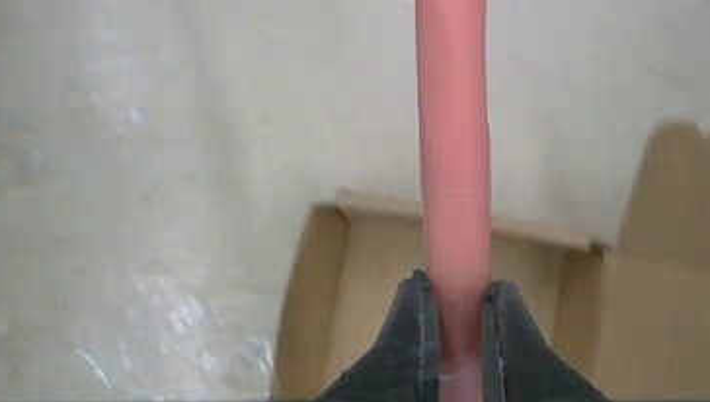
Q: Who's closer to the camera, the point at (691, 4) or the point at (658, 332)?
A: the point at (658, 332)
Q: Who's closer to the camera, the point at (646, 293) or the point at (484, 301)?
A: the point at (484, 301)
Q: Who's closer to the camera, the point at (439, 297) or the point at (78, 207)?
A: the point at (439, 297)
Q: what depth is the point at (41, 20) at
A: ~36.4 cm
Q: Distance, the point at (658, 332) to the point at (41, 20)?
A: ~27.2 cm
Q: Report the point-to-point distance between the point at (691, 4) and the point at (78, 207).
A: ~26.3 cm
